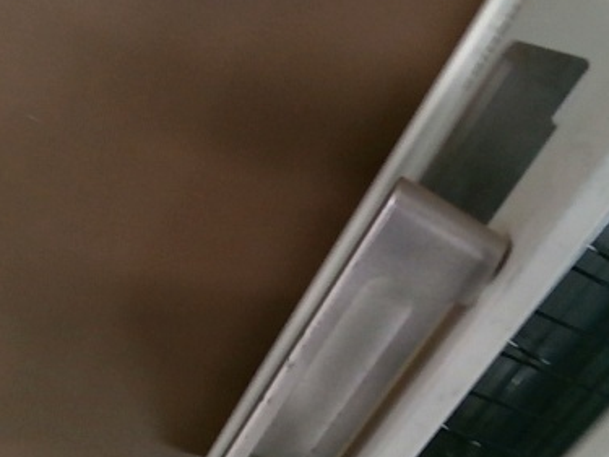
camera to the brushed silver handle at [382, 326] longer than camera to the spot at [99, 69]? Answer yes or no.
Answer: No.
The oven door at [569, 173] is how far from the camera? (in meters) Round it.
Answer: Roughly 0.13 m.
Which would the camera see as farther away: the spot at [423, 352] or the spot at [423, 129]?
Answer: The spot at [423, 129] is more distant.
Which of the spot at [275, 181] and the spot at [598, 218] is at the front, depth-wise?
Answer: The nearer one is the spot at [598, 218].
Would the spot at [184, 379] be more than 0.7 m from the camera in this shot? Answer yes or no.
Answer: No.
